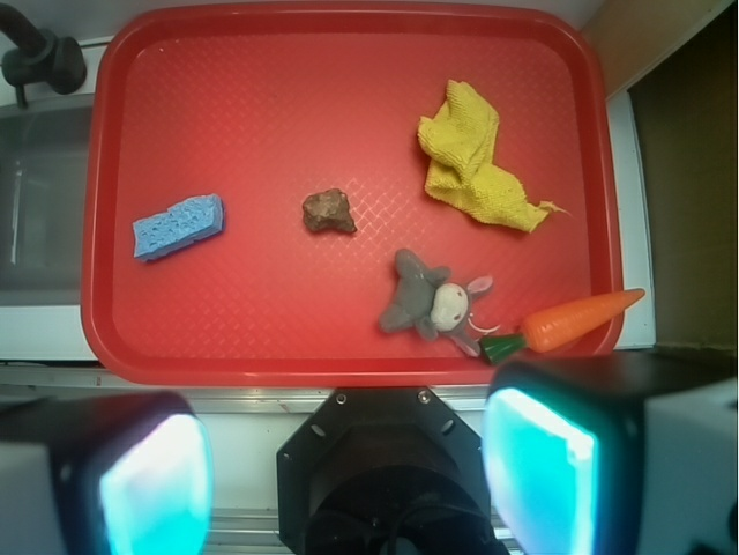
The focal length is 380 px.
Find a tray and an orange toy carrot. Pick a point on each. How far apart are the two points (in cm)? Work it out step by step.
Tray: pixel (348, 69), depth ≈ 30.5 cm
Orange toy carrot: pixel (572, 320), depth ≈ 27.2 cm
Difference across the image ≈ 26.0 cm
Depth difference = 30.5 - 27.2 = 3.3 cm
Total distance = sqrt(difference across the image^2 + depth difference^2) = sqrt(26.0^2 + 3.3^2) = 26.2 cm
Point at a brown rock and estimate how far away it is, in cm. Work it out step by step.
Position in the image: (329, 211)
Edge pixels: (303, 211), (350, 211)
Size in the image = 350 - 303 = 47 px
True size ≈ 3.4 cm
Depth = focal length * true size / size in the image = 380 * 3.4 / 47 = 27.5 cm
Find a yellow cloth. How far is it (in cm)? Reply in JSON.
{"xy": [473, 162], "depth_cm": 26.4}
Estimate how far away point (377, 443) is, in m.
0.23
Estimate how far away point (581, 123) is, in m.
0.30
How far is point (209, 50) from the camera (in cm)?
30.5
